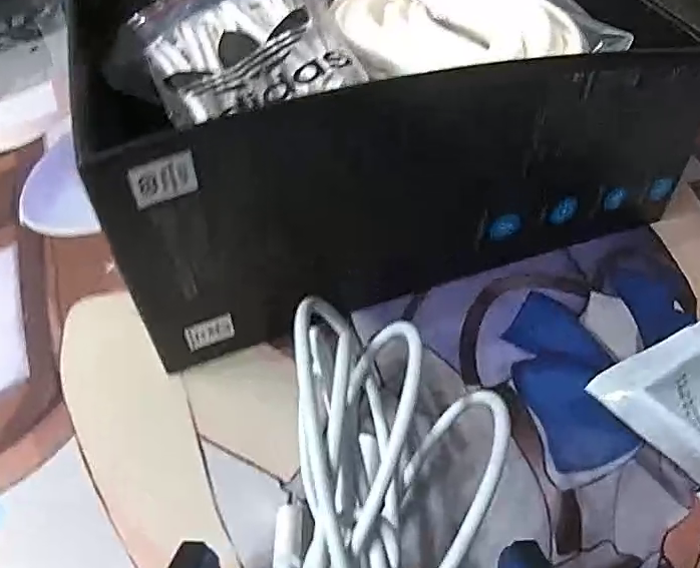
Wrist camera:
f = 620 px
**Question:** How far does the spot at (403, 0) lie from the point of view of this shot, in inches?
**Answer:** 6.7 in, roughly.

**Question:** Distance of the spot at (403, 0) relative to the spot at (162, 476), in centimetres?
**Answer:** About 14.8 cm, straight-line.

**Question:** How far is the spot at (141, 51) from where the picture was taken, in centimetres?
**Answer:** It's roughly 17.7 cm from the lens.

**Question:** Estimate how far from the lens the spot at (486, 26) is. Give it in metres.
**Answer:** Its depth is about 0.152 m.

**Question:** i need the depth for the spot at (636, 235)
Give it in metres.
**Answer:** 0.194 m or so.

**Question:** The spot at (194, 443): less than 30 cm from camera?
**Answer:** yes

